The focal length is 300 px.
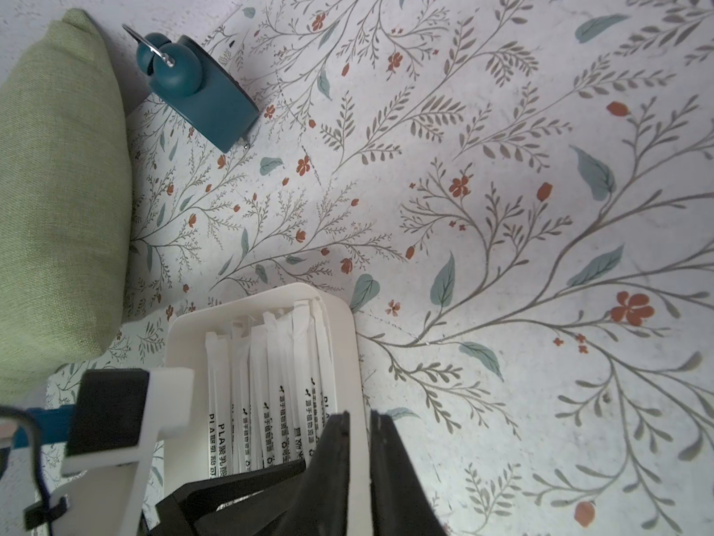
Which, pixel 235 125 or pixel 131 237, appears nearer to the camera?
pixel 235 125

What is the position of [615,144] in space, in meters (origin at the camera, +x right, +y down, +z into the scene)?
(0.136, -0.061, 0.156)

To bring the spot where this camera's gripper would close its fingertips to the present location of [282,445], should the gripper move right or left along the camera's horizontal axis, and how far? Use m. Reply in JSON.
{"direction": "left", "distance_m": 0.059}

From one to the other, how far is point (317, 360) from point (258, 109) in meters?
0.23

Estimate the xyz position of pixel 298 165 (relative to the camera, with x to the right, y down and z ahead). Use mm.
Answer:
(-54, -89, 275)

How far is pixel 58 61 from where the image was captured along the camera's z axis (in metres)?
0.36

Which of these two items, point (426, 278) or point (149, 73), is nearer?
point (426, 278)

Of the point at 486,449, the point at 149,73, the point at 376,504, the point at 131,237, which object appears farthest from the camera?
the point at 131,237

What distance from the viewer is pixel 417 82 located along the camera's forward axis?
8.70 inches

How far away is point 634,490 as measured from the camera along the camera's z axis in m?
0.14

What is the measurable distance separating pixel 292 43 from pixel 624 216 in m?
0.31

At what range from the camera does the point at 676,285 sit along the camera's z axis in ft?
0.45

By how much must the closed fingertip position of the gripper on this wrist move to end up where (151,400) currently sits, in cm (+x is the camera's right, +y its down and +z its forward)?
(-10.1, 1.1, 5.0)

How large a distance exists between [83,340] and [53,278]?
66 millimetres

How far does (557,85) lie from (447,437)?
0.20 m

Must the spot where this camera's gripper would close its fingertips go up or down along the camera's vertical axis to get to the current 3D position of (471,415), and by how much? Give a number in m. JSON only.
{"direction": "down", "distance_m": 0.032}

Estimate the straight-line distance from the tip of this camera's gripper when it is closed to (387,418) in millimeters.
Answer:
11

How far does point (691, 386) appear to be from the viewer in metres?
0.13

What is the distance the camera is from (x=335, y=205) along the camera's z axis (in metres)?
0.25

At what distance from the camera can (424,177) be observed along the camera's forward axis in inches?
8.25

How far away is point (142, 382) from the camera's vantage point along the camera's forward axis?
144mm

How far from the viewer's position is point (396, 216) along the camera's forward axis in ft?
0.71

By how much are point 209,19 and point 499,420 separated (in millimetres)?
524

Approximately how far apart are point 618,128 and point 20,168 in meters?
0.52

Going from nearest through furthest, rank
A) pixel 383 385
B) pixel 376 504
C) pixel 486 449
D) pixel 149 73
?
pixel 376 504 → pixel 486 449 → pixel 383 385 → pixel 149 73

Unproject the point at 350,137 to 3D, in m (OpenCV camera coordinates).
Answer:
(-0.005, -0.101, 0.247)

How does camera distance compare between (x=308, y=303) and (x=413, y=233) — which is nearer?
(x=413, y=233)
